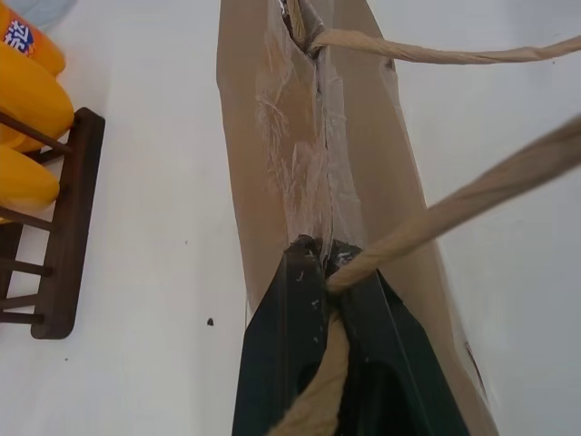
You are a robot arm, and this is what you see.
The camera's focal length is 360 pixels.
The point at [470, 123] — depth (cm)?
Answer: Seen from the camera, the point at [470, 123] lies at a depth of 19.8 centimetres.
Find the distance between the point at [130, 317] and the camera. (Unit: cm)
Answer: The point at [130, 317] lies at roughly 26.0 centimetres from the camera.
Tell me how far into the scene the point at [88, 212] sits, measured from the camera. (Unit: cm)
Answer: The estimated depth of the point at [88, 212] from the camera is 30.8 centimetres.
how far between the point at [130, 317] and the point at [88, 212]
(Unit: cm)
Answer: The segment joining the point at [130, 317] and the point at [88, 212] has a length of 10.8 centimetres.
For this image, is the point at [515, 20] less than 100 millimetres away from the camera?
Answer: no
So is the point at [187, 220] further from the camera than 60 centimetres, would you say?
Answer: no
